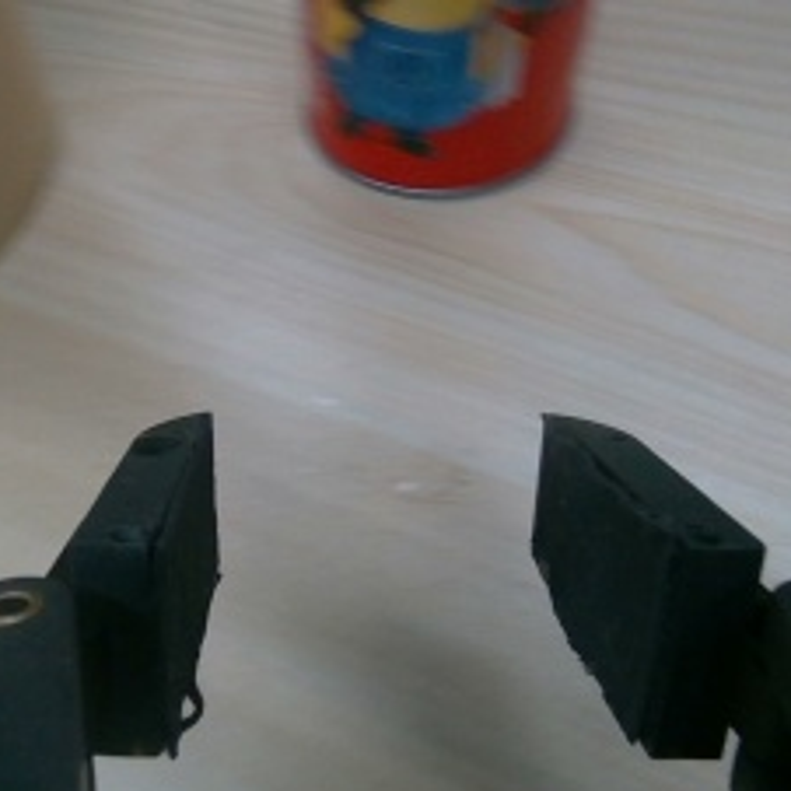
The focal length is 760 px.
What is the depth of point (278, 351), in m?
0.160
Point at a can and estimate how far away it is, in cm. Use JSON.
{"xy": [442, 75], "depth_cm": 15.1}
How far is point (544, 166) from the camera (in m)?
0.180
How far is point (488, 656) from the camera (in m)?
0.125
